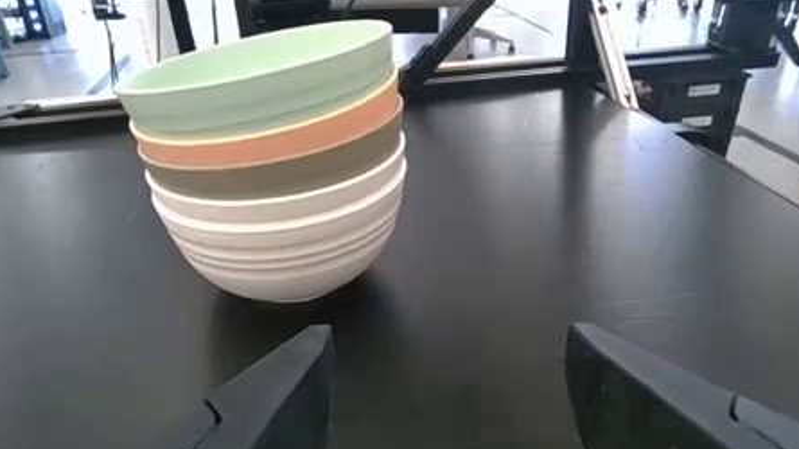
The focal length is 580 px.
- Compute the x-y correction (end-effector frame, no approach) needed to point the gripper at the bowl seen at (245, 87). (in cm)
- Left by 8.1 centimeters, up by 3.6 centimeters
- 10 centimeters forward along the gripper axis — would that still leave it short of the bowl seen at (245, 87)?
- Yes
